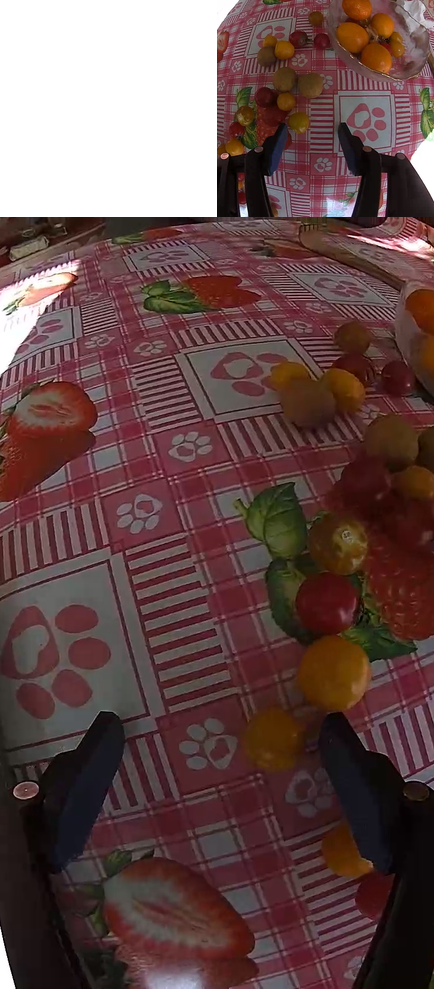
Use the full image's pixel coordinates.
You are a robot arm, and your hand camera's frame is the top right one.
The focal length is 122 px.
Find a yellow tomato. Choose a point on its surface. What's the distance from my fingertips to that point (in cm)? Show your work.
Where the fingertips would meet: at (313, 128), depth ≈ 12.9 cm
Yellow tomato: at (299, 122), depth ≈ 11.5 cm
Ahead = object depth - fingertip depth = 11.5 - 12.9 = -1.4 cm
Right of the fingertips ≈ -1.4 cm
Down from the fingertips ≈ -1.0 cm
Straight-line distance = sqrt(ahead^2 + right^2 + down^2) = sqrt((-1.4)^2 + (-1.4)^2 + (-1.0)^2) = 2.2 cm
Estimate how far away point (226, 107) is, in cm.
14.3
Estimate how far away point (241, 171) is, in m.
0.056
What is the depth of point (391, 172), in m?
0.049
